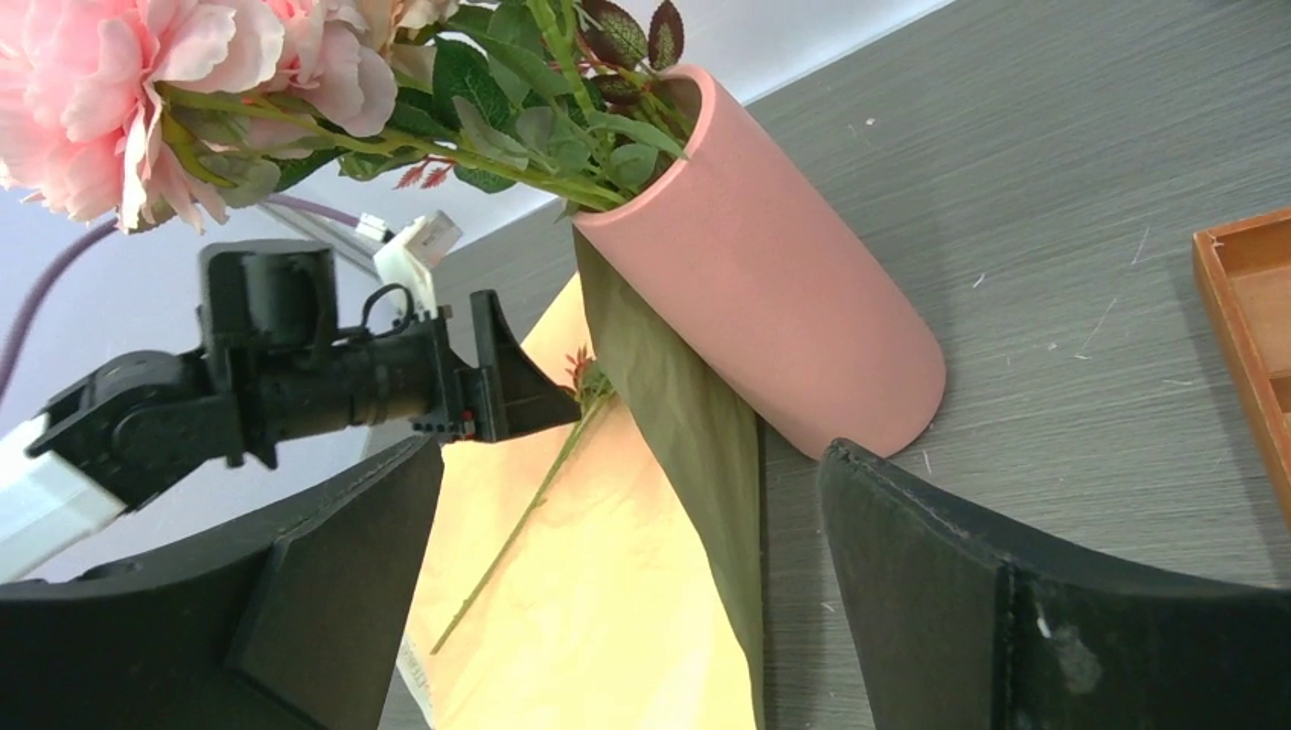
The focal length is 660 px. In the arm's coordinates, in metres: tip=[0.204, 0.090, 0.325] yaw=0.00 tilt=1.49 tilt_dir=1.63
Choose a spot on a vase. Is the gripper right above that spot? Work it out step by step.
Vase: at (733, 247)
Going straight down, the gripper lands at: (983, 664)
Error right in the picture ≈ -0.009 m
Error up in the picture ≈ 0.141 m
Picture right, in the arm's axes = (cos(yaw), sin(yaw)) = (cos(0.00), sin(0.00)) = (1.000, 0.000)
Picture up, in the arm's axes = (-sin(yaw), cos(yaw)) = (0.000, 1.000)
Move = error right × picture right + error up × picture up = -0.009 × (1.000, 0.000) + 0.141 × (0.000, 1.000) = (-0.009, 0.141) m
New position = tip + move = (0.204, 0.090) + (-0.009, 0.141) = (0.195, 0.231) m
Length of the move = √((-0.009)² + 0.141²) = 0.141 m
Lined up (within 0.02 m)? 0.141 ≥ 0.02, so no
